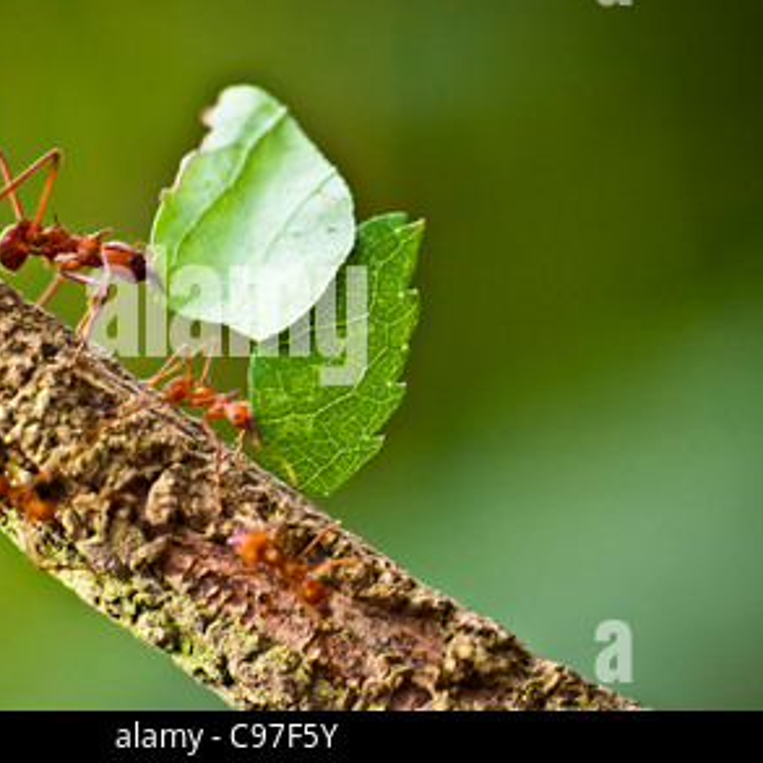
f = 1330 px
What does the green leaf fragment located at (339, 365) measure lengthwise in inches? Tell me briefly. -> Taking its longest dimension, the green leaf fragment located at (339, 365) measures about 0.6 inches.
depth from camera for the red ant located at (50, 248)
[inches] Tell me briefly. -> The range from the camera to the red ant located at (50, 248) is 3.0 inches.
Width across the green leaf fragment located at (339, 365), please. [inches] Tell me briefly. -> The green leaf fragment located at (339, 365) has a width of 0.3 inches.
